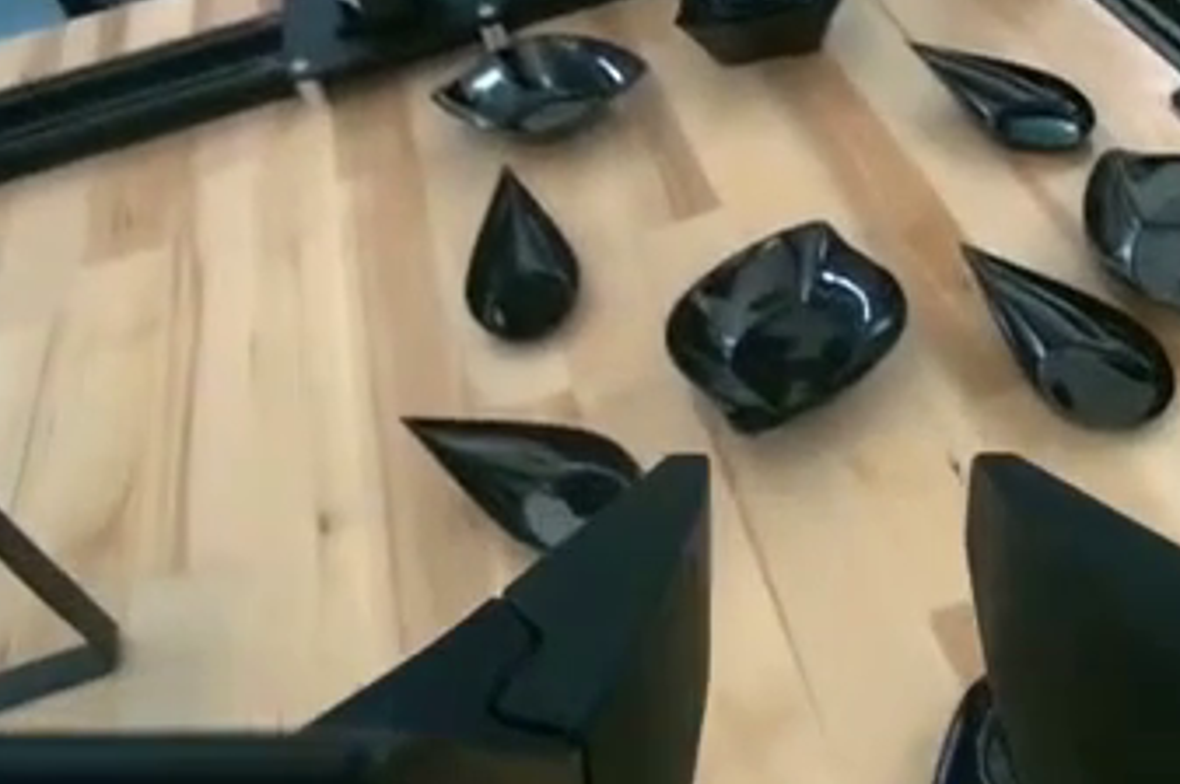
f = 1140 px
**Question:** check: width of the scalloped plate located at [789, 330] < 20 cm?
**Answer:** yes

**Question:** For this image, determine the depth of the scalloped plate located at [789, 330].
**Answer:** about 419 mm

